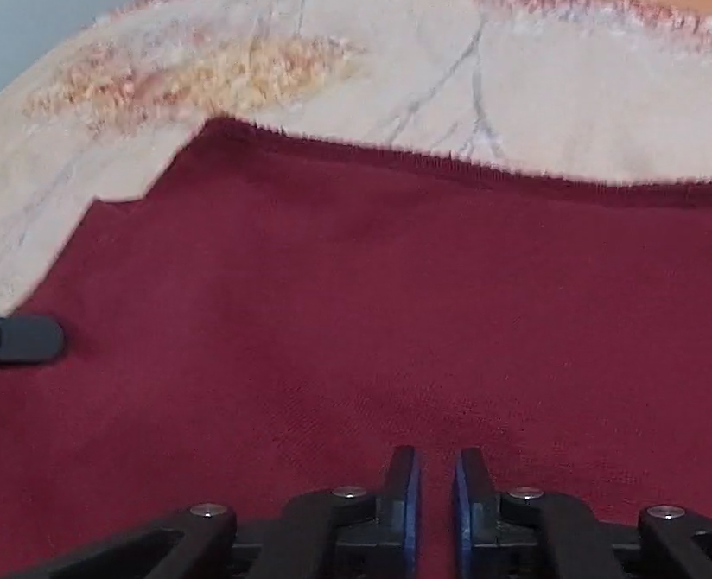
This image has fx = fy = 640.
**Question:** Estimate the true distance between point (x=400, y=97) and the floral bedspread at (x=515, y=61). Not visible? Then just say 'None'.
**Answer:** 7 centimetres.

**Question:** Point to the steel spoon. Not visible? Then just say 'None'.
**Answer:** None

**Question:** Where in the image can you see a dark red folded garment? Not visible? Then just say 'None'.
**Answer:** (x=515, y=321)

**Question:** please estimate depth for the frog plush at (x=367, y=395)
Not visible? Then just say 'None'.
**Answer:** None

